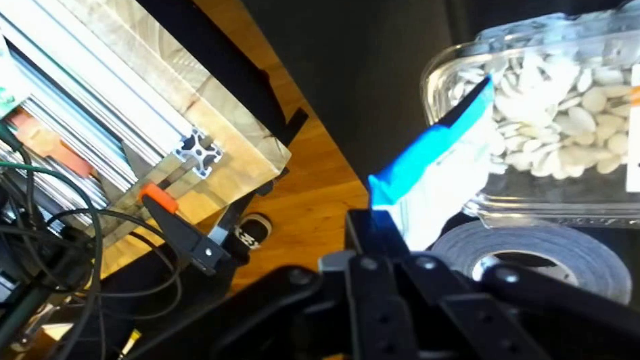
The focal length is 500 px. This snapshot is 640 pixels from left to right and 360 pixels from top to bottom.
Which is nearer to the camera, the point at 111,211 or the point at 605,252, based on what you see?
the point at 605,252

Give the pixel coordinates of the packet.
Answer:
[449,181]

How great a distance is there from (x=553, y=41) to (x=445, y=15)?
0.295 feet

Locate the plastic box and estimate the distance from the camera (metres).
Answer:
(584, 202), 0.336 metres

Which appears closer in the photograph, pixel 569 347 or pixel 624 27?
pixel 569 347

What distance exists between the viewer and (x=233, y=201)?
1.689 ft

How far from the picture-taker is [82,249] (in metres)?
0.597

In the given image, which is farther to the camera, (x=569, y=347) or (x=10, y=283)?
(x=10, y=283)

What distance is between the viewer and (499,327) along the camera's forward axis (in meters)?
0.097

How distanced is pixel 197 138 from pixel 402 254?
33.5 centimetres

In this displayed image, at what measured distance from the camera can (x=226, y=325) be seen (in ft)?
0.329

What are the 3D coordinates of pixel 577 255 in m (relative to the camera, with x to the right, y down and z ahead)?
(0.206, 0.061, 0.415)

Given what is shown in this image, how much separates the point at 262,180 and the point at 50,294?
328 millimetres

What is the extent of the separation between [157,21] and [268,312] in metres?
0.364

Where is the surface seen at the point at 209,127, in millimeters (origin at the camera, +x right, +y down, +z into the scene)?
(-99, -47, 436)

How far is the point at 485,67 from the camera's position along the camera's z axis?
0.299 meters

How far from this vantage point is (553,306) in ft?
0.369

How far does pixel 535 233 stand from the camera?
40.9 cm

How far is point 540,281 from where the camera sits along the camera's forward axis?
4.79 inches
